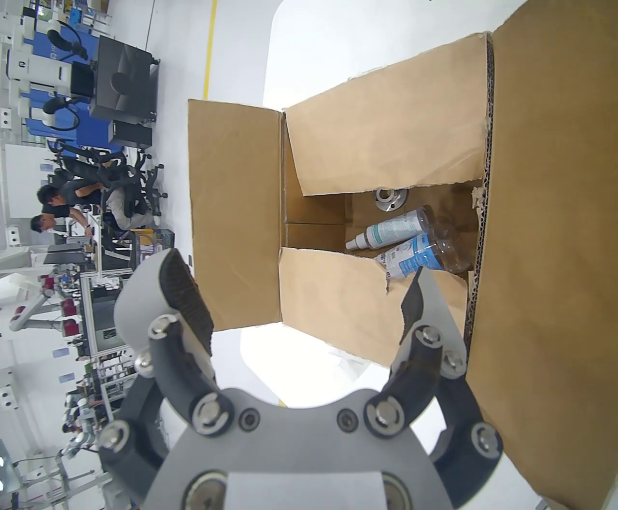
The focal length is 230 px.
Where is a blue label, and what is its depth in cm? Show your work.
Location: (423, 257)
Edge pixels: (399, 265), (432, 251)
Apparent size = sqrt((432 - 399)^2 + (265 - 251)^2) = 36 px
True size ≈ 4.4 cm
Distance from the camera = focal length * true size / apparent size = 230 * 4.4 / 36 = 28.1 cm
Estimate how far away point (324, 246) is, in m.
0.380
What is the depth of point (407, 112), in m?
0.202
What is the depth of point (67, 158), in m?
2.297
